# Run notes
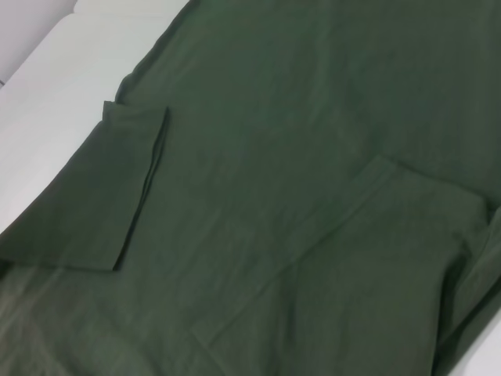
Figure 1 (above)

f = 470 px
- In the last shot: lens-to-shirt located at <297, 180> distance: 369 mm
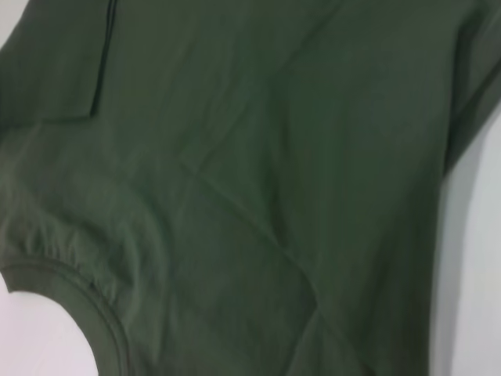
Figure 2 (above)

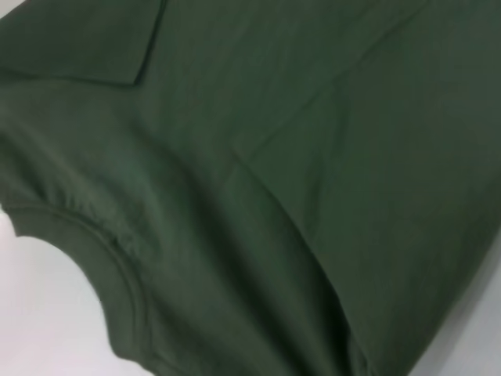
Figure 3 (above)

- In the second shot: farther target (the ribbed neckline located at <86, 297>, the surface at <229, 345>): The ribbed neckline located at <86, 297>
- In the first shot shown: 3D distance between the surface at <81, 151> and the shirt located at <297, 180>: 280 mm
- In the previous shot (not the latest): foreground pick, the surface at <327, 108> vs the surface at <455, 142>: The surface at <455, 142>
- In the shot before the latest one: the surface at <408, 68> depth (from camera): 243 mm
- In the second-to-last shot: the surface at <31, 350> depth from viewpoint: 350 mm
